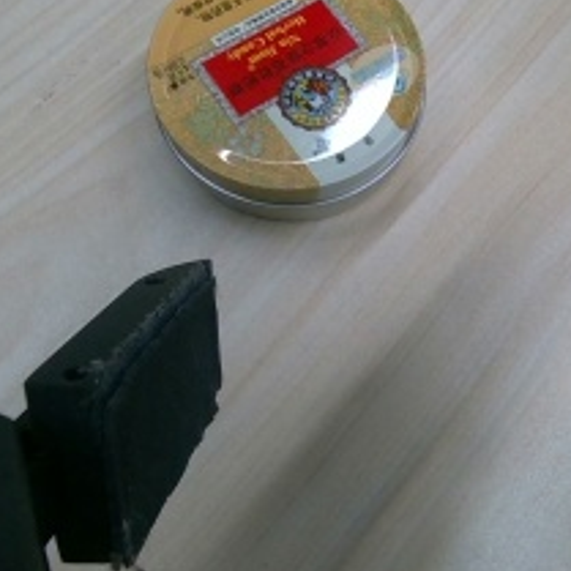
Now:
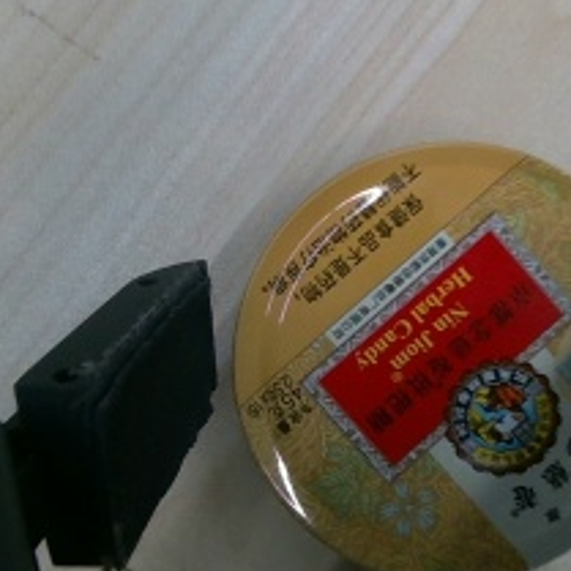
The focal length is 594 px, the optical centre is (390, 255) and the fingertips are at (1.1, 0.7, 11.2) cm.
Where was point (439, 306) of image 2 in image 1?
[283, 33]
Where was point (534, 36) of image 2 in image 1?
out of view
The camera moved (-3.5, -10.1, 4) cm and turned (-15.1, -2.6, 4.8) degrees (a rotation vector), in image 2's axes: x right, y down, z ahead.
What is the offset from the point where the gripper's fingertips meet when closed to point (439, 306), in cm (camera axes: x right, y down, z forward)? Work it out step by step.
Match in image 1: (283, 33)
Lens distortion: small
Without the rotation = (283, 33) rotated by (15.1, 2.6, -4.8) degrees = (269, -156)
Shift in y = -156 - 306 = -462 px
Pixels from centre = -156 - 255 = -411 px
Depth = (focal length * move down - pixels from centre * move ahead) / shift = (594 * (-10.1) - (-411) * 4) / (-462) = (-5999.4 - (-1644)) / (-462) = -4355.4 / (-462) = 9.4 cm
Right of the camera = (x - centre x) * depth / focal length = (439 - 390) * 9.4 / 594 = 0.8 cm
Down from the camera = (y - centre y) * depth / focal length = (306 - 255) * 9.4 / 594 = 0.8 cm
Offset = (right, down, depth) - fingertips = (0.8, 0.8, 9.4) - (1.1, 0.7, 11.2) = (-0.3, 0.1, -1.8) cm
Between the fingers? yes
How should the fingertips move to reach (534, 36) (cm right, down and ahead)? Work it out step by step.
Match in image 1: out of view, so can't triangulate
Depth by eye ~ 11.9 cm
Right of the camera = (x - centre x) * depth / focal length = (534 - 390) * 11.9 / 594 = 2.9 cm
Down from the camera = (y - centre y) * depth / focal length = (36 - 255) * 11.9 / 594 = -4.4 cm
Offset = (right, down, depth) - fingertips = (2.9, -4.4, 11.9) - (1.1, 0.7, 11.2) = (1.8, -5.1, 0.7) cm
Between the fingers? no
